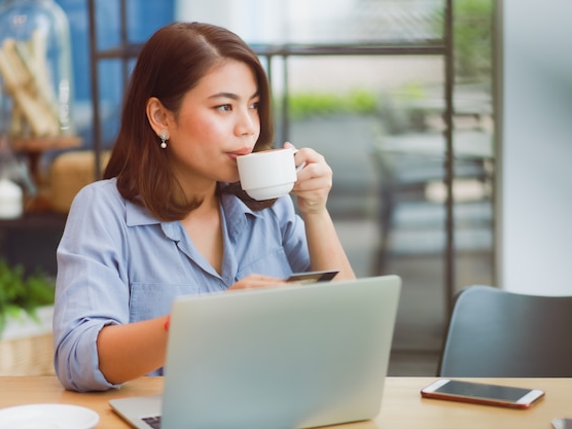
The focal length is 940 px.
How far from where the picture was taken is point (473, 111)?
3.58m

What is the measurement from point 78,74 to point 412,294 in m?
1.76

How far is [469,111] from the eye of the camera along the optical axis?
3.58m

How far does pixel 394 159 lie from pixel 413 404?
106 inches

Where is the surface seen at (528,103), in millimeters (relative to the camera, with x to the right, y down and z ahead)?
(798, -366, 3107)

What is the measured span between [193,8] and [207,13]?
0.21 feet

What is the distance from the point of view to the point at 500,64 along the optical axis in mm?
3146

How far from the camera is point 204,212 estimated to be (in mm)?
1818

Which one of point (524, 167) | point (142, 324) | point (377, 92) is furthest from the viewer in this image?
point (377, 92)

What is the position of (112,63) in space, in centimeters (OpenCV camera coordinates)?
(-67, -58, 363)

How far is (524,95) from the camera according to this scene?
3.11 metres

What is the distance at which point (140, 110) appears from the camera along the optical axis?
176cm

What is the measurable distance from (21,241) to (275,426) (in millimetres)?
3009

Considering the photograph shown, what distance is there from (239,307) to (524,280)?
2204 mm

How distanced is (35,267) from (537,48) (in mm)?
2219

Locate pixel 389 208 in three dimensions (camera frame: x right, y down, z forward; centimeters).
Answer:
(45, -3, 408)

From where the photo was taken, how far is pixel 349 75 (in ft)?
12.9

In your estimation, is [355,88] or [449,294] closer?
[449,294]

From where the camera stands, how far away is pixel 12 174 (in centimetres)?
333

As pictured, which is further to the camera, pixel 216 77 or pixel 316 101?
pixel 316 101

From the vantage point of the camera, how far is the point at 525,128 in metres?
3.11

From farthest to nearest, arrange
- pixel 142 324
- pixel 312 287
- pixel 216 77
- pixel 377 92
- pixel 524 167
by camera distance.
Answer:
pixel 377 92
pixel 524 167
pixel 216 77
pixel 142 324
pixel 312 287

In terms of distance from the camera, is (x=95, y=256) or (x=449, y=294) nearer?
(x=95, y=256)
